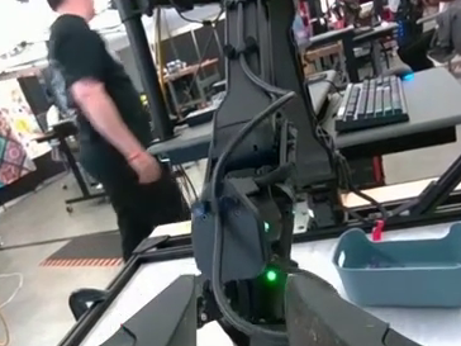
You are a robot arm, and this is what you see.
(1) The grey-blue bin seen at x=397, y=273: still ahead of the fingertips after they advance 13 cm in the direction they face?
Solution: Yes
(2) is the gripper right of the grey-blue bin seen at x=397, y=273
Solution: No
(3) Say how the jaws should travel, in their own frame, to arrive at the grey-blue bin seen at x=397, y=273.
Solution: Right by 19.8 cm, down by 14.9 cm, forward by 30.4 cm
